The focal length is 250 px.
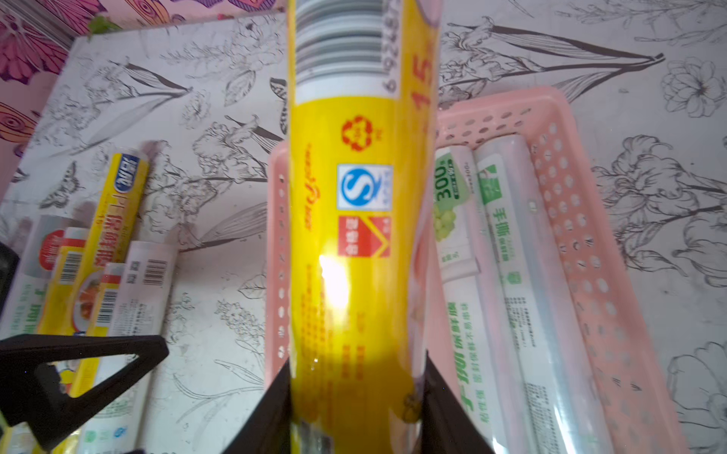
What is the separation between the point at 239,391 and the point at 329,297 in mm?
294

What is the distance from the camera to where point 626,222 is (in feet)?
0.787

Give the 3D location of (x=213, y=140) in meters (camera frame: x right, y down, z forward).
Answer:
(-0.212, -0.114, 0.379)

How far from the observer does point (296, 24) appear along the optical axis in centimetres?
6.3

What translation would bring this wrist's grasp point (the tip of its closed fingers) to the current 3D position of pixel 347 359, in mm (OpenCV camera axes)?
(-3, -19, -33)

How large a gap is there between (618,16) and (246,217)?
0.492 meters

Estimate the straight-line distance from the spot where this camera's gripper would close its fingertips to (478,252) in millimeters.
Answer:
161

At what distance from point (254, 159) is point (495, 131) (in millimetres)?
294

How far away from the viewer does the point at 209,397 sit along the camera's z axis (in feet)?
0.936

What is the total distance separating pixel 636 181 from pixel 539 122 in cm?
13.0

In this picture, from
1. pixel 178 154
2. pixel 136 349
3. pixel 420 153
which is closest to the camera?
pixel 420 153

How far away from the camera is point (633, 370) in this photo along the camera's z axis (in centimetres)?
15.3

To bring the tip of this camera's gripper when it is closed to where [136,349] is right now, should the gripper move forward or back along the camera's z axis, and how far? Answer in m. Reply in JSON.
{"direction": "forward", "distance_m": 0.074}

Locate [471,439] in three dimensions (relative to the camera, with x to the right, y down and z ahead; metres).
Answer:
(0.027, 0.048, 0.061)

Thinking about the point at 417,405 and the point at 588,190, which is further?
the point at 588,190

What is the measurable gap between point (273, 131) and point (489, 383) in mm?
359

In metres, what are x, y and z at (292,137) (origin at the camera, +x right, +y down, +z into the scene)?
(-0.017, -0.021, 0.067)

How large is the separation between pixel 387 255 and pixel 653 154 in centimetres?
34.6

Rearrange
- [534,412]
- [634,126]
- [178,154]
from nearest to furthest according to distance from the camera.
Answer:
[534,412], [634,126], [178,154]

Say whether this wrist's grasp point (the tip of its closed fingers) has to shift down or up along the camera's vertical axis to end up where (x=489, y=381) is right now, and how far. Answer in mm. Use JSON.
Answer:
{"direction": "down", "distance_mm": 61}

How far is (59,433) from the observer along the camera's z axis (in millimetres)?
145

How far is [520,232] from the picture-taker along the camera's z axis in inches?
8.40

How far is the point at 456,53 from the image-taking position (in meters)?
0.324

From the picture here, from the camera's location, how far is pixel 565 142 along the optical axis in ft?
0.624

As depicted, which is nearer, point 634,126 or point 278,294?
point 278,294

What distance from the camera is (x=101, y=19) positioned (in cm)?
51.3

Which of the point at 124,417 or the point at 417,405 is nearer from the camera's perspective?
the point at 417,405
